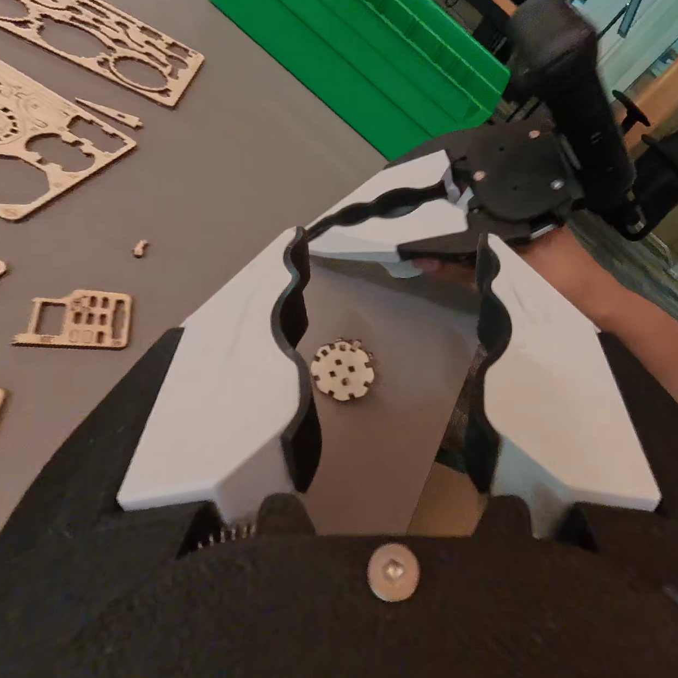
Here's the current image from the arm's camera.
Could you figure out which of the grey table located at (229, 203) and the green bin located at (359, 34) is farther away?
green bin
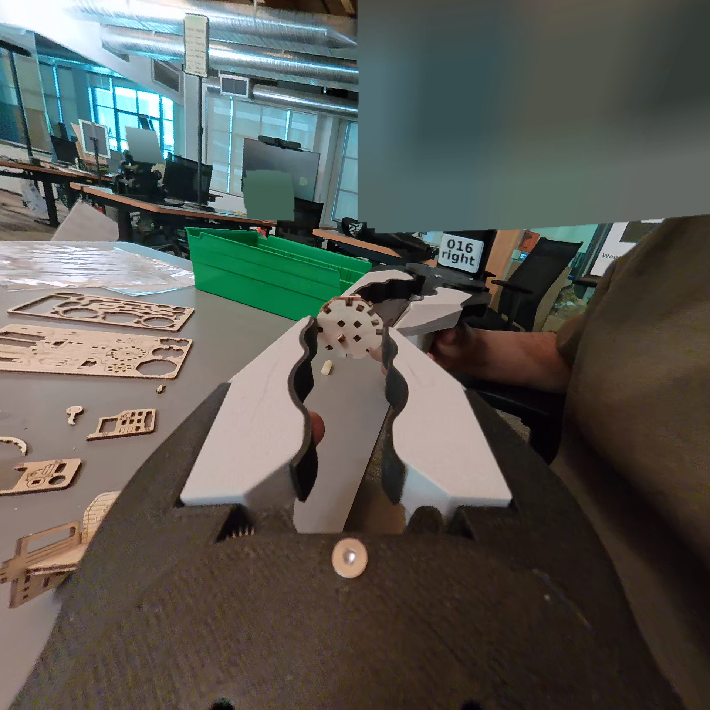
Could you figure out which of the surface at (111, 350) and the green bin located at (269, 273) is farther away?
green bin located at (269, 273)
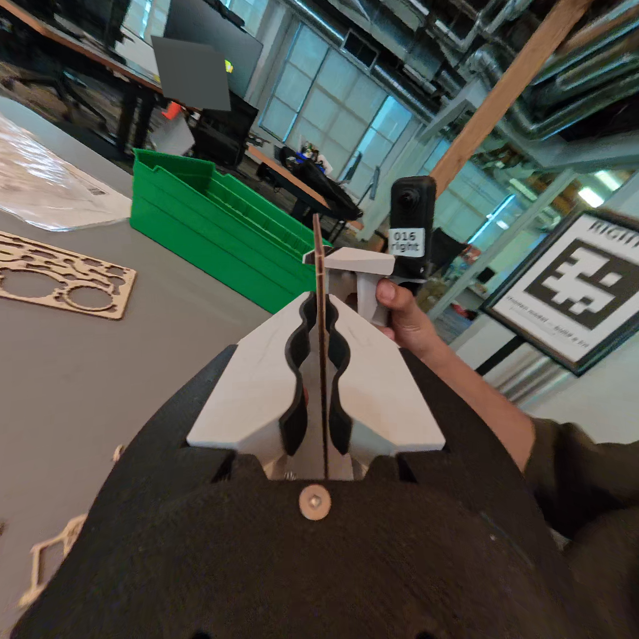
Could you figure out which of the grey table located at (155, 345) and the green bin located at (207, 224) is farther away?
green bin
